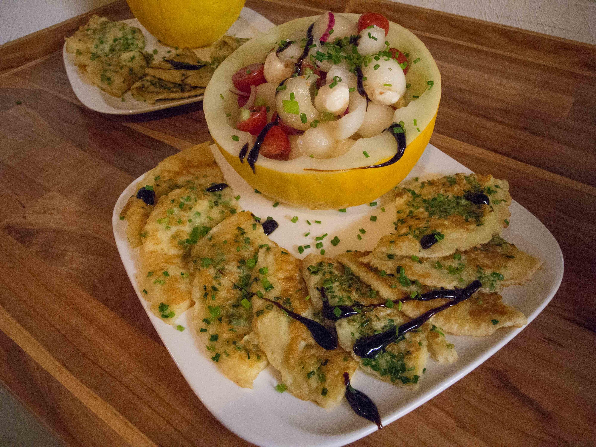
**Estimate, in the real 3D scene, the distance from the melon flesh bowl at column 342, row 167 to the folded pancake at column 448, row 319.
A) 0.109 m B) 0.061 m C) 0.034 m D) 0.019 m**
A)

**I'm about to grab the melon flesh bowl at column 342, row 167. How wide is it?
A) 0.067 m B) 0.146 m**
B)

